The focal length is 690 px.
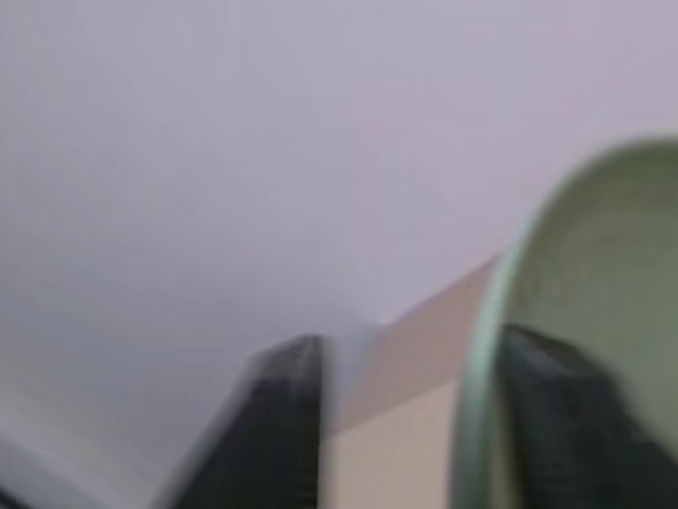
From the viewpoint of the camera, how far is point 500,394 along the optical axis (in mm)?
87

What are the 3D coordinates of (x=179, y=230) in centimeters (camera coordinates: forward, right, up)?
(93.4, -21.5, 3.2)

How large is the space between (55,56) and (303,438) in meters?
0.88

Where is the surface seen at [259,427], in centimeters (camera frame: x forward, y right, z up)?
(7.5, -0.9, -1.9)

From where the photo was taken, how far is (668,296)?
147mm

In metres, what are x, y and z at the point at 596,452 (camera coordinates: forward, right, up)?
(0.070, 0.027, -0.020)

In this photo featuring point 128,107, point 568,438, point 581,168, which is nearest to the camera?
point 568,438

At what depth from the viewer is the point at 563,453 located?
6.9cm

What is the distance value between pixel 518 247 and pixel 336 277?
780 millimetres

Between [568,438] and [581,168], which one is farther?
[581,168]

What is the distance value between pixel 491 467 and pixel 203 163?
799 mm

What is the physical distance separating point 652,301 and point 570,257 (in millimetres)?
28

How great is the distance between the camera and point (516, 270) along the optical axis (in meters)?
0.11

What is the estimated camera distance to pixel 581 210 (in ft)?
0.43

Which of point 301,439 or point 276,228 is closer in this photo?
point 301,439

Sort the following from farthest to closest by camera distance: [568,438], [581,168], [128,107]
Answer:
[128,107] → [581,168] → [568,438]

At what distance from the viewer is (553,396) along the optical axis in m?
0.08

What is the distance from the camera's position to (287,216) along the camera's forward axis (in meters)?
0.85

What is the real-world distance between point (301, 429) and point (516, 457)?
0.03 metres

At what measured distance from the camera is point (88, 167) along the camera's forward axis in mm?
919

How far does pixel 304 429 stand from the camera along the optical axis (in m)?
0.07

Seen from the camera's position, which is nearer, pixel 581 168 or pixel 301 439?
pixel 301 439

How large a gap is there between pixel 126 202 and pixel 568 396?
91.4 cm
